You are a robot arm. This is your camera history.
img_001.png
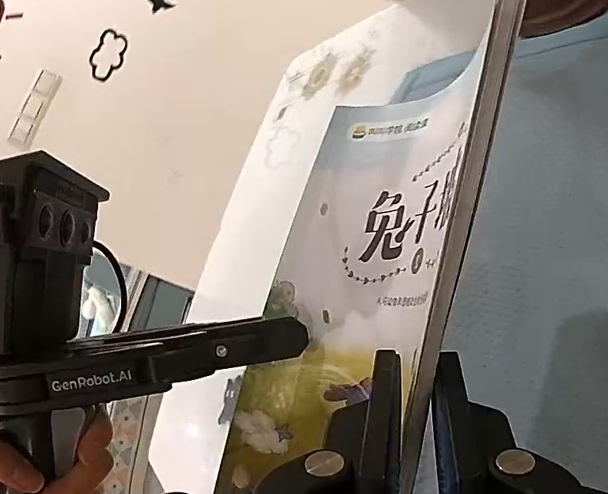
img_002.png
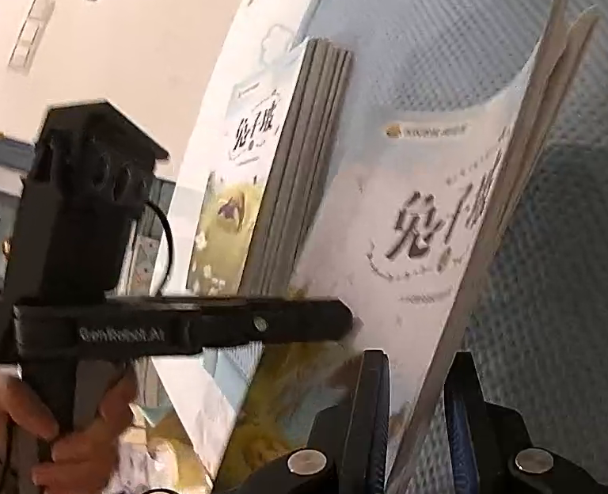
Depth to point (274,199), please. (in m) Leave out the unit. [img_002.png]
0.36
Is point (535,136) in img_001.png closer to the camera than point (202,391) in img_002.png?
Yes
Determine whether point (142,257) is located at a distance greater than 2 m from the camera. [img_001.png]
No
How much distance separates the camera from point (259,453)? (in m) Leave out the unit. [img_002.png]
0.19
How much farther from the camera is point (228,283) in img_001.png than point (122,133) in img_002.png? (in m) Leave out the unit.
0.50
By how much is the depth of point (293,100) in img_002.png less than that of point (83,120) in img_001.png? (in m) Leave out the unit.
1.10
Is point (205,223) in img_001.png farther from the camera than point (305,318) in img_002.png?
Yes
